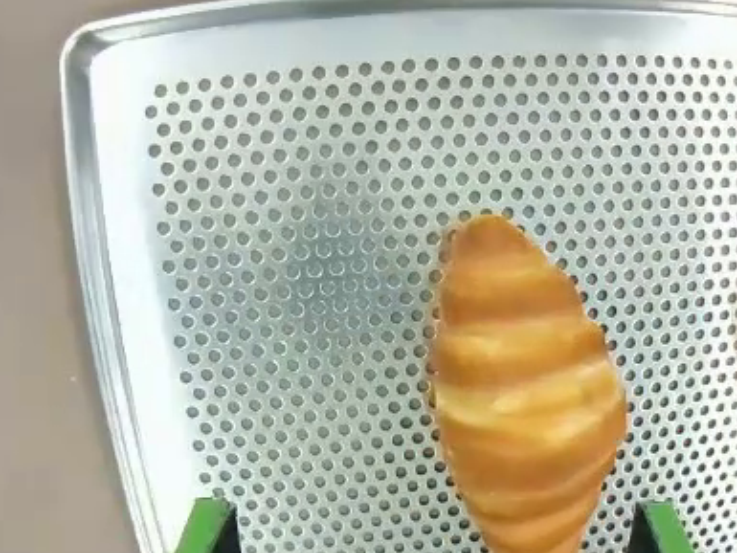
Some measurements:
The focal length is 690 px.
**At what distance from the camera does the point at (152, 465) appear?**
~258 mm

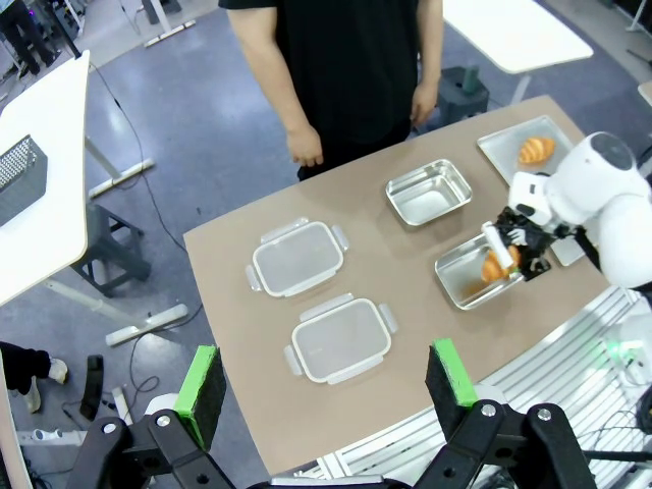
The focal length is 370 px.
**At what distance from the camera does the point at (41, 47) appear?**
~2661 mm

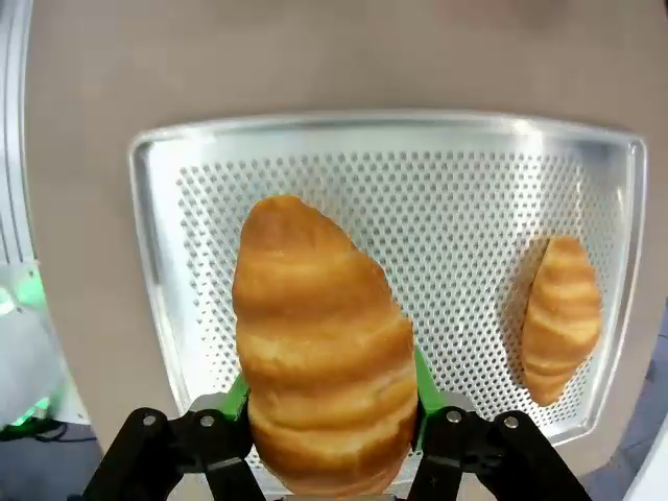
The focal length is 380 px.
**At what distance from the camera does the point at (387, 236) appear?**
~253 mm

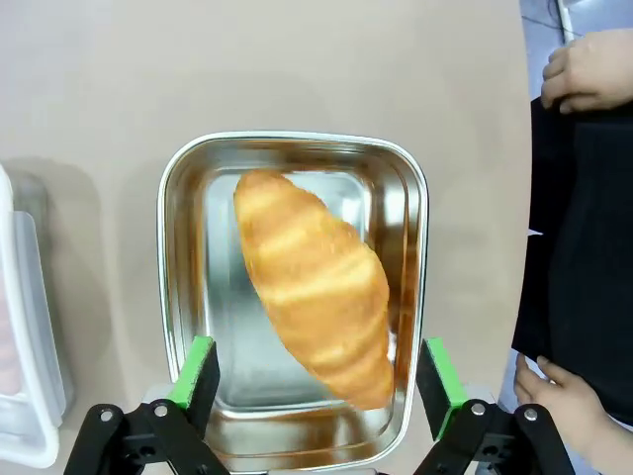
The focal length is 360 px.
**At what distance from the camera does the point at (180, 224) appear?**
~171 mm

